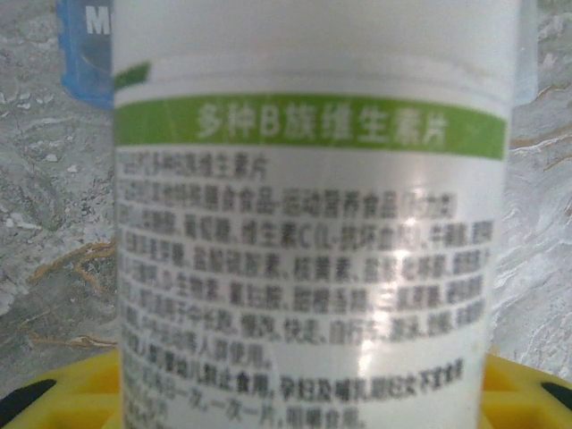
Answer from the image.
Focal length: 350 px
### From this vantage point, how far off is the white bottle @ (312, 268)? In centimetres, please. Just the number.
4.4

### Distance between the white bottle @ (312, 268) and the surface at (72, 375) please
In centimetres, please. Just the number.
5.4

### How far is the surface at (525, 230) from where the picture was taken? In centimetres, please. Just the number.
14.3

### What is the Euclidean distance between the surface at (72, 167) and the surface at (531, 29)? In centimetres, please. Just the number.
17.9

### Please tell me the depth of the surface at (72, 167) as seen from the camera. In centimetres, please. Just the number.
11.0

